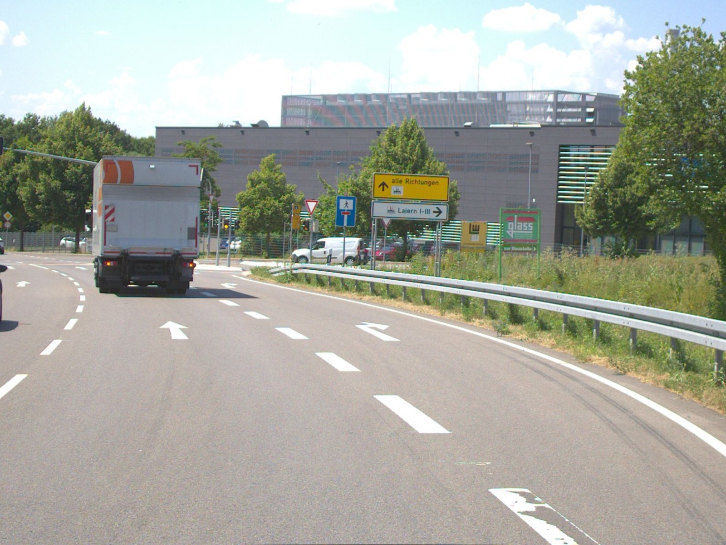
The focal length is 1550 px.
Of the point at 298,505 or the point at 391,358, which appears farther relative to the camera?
the point at 391,358

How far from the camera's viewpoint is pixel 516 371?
18.9m

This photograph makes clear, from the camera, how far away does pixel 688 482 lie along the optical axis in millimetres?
10244

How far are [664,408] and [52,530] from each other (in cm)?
802

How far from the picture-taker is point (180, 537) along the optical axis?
798 cm

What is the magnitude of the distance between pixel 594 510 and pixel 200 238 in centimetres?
3138

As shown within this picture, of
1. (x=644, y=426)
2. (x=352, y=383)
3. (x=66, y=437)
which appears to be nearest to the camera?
(x=66, y=437)

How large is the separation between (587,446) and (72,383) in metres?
6.41

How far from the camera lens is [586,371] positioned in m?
19.2

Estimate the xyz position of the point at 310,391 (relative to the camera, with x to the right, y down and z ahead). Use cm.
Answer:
(-54, 121, 1591)

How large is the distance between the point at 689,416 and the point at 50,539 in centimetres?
789

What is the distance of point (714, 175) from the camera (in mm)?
37449

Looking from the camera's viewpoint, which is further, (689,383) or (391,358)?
(391,358)

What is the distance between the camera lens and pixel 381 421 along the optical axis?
13.3 metres

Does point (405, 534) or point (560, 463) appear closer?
point (405, 534)

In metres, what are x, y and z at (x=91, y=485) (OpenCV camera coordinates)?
(-1.69, 1.31, 9.66)

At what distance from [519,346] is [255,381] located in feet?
24.8

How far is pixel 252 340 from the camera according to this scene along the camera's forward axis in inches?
930

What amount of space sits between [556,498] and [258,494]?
1.84 metres

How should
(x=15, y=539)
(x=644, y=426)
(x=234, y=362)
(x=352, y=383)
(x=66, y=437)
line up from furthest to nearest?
1. (x=234, y=362)
2. (x=352, y=383)
3. (x=644, y=426)
4. (x=66, y=437)
5. (x=15, y=539)

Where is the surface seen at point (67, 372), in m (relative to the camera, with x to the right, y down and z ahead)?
(-3.36, 1.13, 17.69)

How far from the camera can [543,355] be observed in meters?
21.6

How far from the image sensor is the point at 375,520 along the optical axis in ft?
28.4
